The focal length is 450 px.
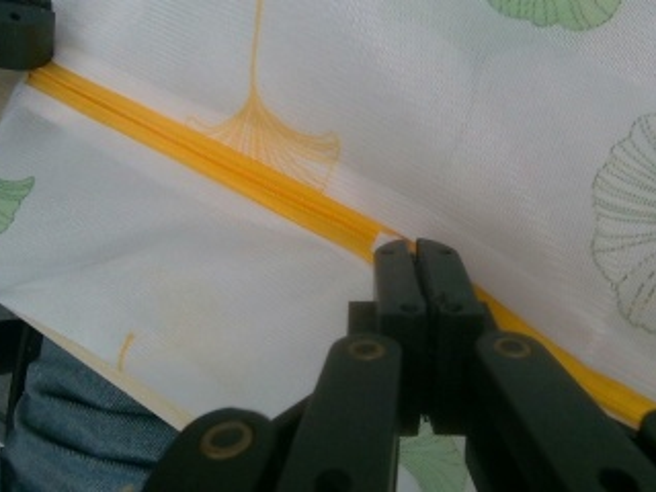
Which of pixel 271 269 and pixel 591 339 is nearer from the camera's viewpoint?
pixel 591 339

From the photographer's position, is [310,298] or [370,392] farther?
[310,298]

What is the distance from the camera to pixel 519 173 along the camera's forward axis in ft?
0.391

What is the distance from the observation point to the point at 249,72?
0.495 feet

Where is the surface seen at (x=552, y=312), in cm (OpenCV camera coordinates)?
(5.7, 1.7, 10.8)

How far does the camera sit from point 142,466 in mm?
227

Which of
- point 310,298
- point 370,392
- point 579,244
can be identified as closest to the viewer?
point 370,392

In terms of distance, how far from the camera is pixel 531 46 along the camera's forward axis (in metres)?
0.117

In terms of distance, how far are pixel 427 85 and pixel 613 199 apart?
2.40 inches

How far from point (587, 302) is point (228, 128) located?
12.5cm

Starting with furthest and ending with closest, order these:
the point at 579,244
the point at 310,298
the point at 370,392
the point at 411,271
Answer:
the point at 310,298
the point at 579,244
the point at 411,271
the point at 370,392

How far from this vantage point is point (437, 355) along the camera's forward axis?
7.7cm

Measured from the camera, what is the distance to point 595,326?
10.9cm

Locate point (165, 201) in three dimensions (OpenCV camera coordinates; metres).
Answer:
(-0.055, -0.015, 0.158)

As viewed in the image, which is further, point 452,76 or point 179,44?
point 179,44

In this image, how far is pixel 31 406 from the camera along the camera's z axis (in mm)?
262

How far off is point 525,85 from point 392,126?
0.039 metres

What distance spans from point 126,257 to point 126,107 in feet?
0.176

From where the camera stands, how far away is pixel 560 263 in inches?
4.64

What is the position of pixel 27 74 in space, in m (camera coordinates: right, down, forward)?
(-0.109, -0.063, 0.173)

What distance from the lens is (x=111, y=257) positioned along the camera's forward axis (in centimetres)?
16.2

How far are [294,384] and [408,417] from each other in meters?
0.072
